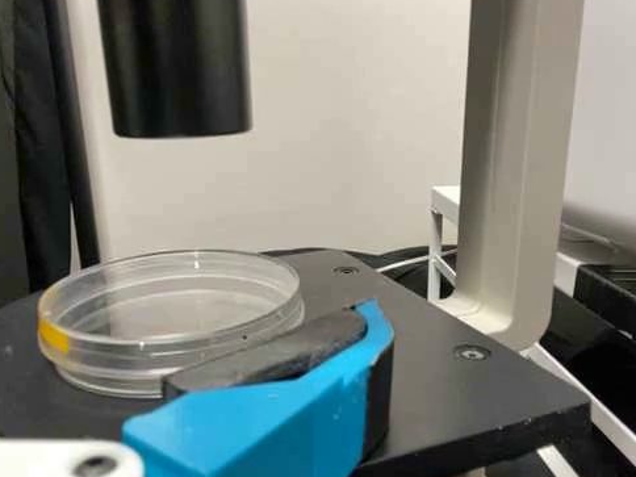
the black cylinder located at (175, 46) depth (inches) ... 7
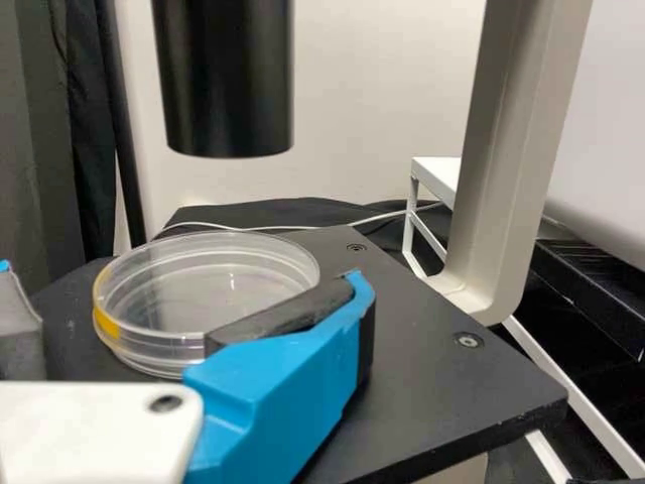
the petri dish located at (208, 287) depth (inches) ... 8
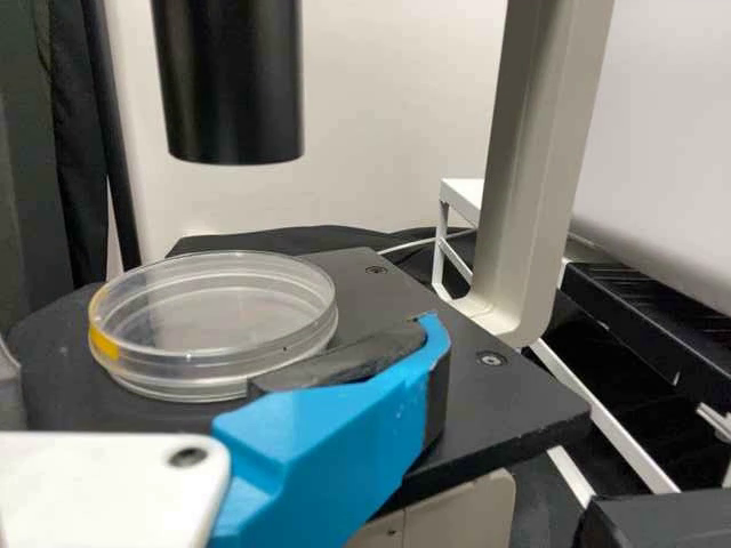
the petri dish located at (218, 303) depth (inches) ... 8
